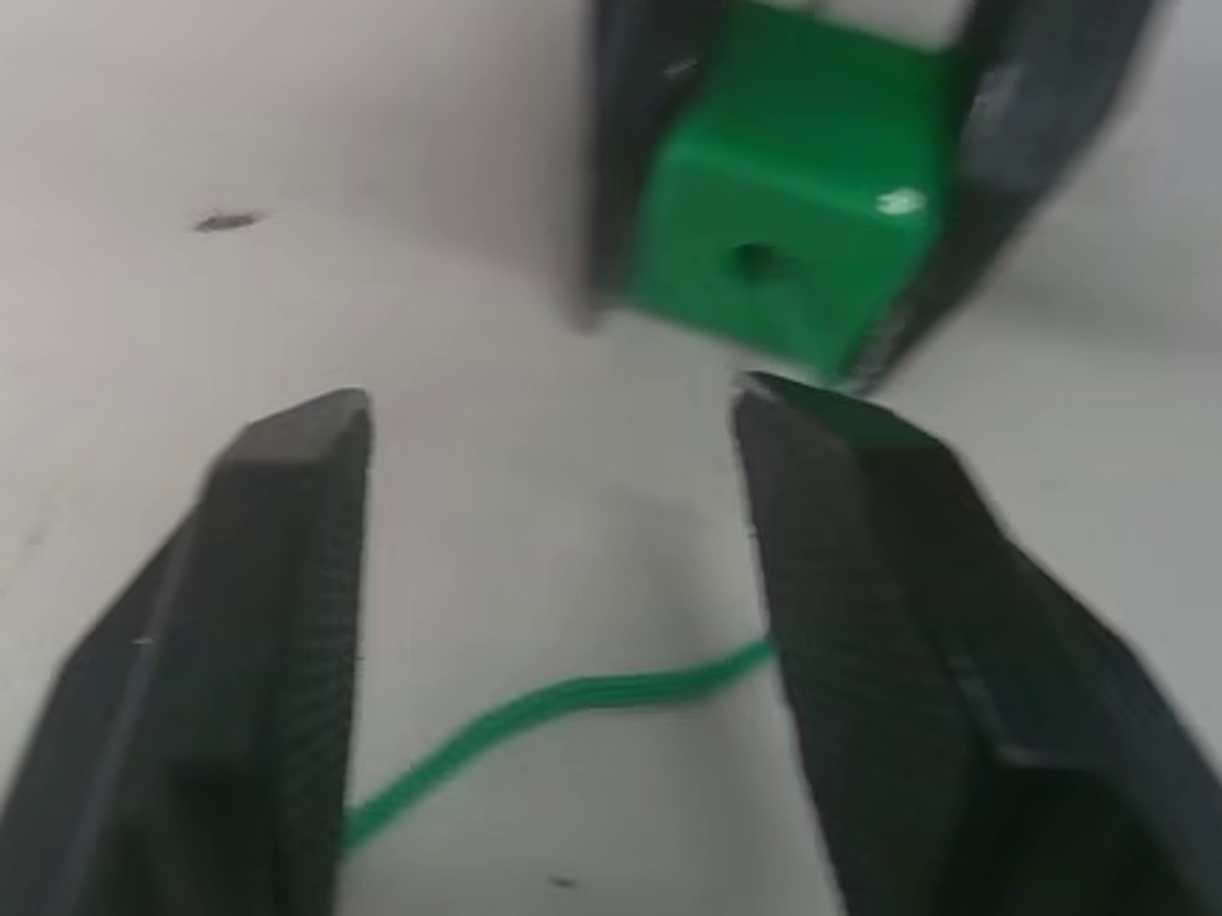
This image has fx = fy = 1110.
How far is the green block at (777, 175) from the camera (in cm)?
11.5
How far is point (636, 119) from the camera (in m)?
0.121
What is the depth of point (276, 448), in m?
0.078
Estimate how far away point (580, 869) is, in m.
0.102
